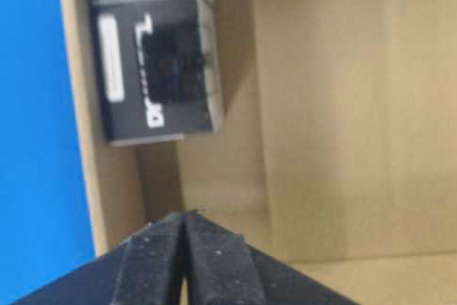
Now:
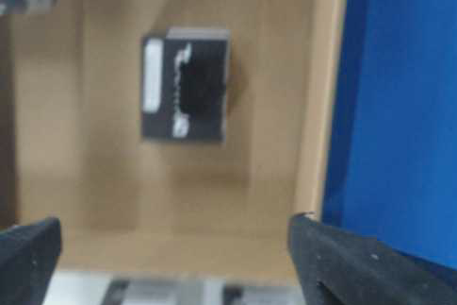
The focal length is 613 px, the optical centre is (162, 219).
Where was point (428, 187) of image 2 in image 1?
out of view
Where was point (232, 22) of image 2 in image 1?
out of view
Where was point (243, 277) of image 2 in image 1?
out of view
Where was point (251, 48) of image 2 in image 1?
out of view
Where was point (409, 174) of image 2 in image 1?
out of view
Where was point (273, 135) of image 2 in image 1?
out of view
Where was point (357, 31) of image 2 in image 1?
out of view
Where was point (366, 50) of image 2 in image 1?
out of view
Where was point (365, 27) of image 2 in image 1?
out of view
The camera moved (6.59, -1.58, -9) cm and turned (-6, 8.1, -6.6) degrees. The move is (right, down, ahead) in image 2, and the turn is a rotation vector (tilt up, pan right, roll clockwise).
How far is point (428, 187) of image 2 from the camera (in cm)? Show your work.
In image 1: out of view, so can't triangulate
Depth ≈ 39.1 cm
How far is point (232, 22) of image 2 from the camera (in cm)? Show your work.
In image 1: out of view, so can't triangulate
Depth ≈ 37.0 cm
